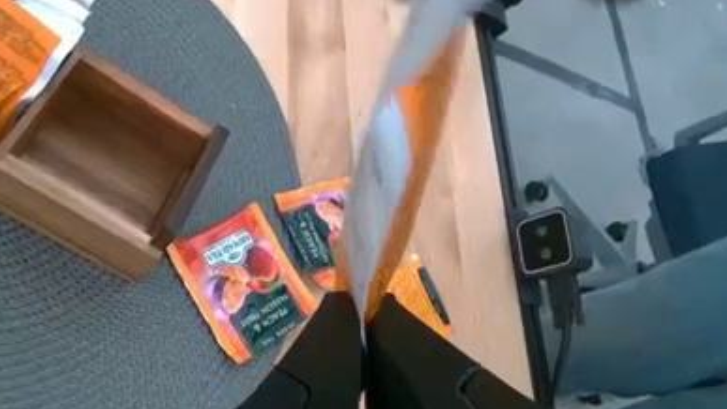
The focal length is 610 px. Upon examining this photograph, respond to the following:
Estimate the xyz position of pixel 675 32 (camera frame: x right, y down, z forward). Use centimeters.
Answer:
(145.3, -80.5, 300.9)

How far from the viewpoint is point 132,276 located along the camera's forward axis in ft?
1.00

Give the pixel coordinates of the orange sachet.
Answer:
(355, 274)

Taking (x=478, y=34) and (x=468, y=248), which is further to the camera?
(x=478, y=34)

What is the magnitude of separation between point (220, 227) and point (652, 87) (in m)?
2.71

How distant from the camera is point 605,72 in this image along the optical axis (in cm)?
248.6

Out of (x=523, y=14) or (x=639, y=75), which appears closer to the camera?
(x=523, y=14)

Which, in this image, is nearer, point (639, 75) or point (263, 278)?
point (263, 278)

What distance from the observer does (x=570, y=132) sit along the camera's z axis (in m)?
2.19

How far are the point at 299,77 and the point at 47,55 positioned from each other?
0.20 meters

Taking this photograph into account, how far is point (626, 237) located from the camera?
197.4 centimetres

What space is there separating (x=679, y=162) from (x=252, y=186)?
4.389ft

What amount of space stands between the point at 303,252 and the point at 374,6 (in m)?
0.24

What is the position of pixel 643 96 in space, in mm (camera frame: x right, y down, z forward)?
(1127, -437, 2588)

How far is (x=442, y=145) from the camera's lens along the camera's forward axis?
49.8 centimetres

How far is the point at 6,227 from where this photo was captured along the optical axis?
0.28m

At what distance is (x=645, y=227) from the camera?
2.05 meters

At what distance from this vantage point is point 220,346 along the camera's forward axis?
32.5cm
